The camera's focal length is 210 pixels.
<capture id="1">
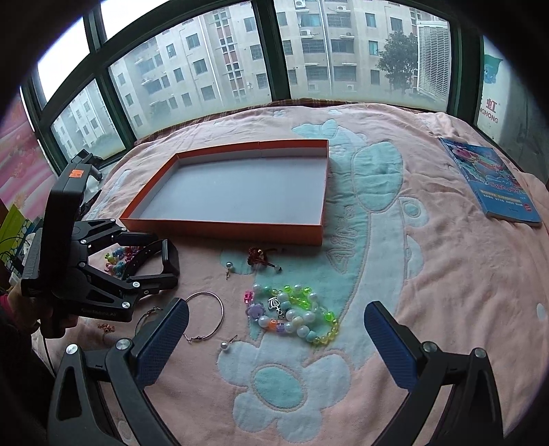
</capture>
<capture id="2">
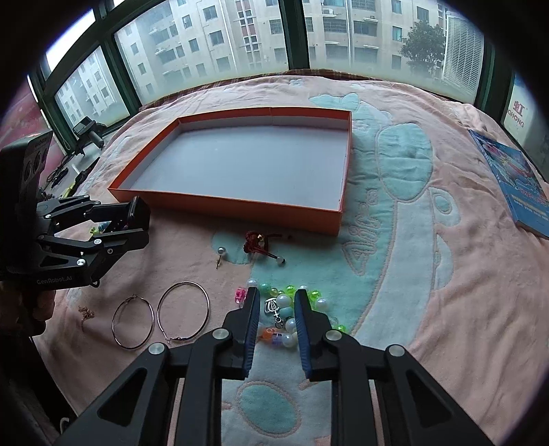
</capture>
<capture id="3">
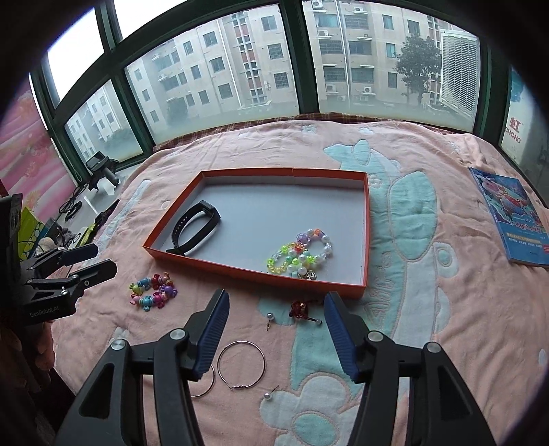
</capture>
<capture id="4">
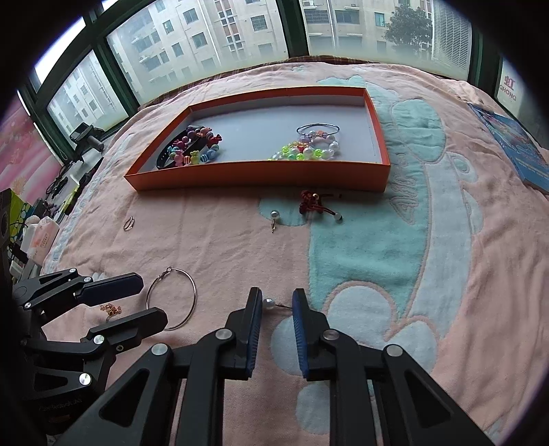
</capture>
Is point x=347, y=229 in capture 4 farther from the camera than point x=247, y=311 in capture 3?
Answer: No.
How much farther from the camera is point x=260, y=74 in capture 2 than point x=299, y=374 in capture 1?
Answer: 13.0 inches.
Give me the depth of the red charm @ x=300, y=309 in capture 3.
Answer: 7.6 inches.
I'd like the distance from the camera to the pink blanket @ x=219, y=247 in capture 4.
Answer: 6.3 inches.
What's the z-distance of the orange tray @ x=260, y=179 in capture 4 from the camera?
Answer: 7.1 inches.
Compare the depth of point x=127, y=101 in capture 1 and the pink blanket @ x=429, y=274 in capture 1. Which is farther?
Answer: Point x=127, y=101 in capture 1.
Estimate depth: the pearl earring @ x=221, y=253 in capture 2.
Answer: 6.5 inches.
